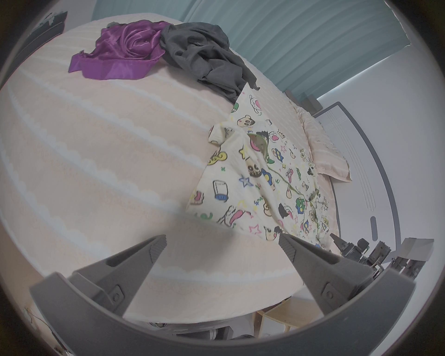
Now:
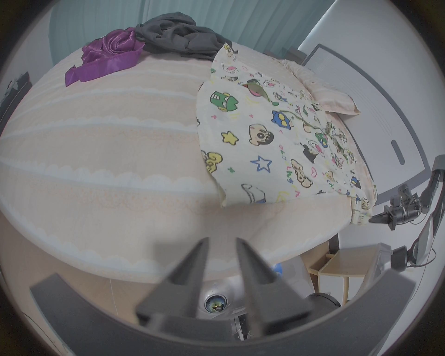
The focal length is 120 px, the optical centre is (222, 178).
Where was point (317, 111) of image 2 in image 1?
[310, 175]
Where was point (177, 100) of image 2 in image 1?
[165, 153]
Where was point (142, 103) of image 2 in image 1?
[128, 146]
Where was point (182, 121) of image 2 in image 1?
[161, 187]
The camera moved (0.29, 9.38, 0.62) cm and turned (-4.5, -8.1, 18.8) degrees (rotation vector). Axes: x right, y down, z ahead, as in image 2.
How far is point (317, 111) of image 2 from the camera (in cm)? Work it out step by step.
Match in image 1: (310, 175)
Lens distortion: too large to triangulate
Depth ≈ 37.8 cm
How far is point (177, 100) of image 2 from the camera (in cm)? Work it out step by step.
Match in image 1: (165, 153)
Lens distortion: too large to triangulate
Depth ≈ 15.5 cm
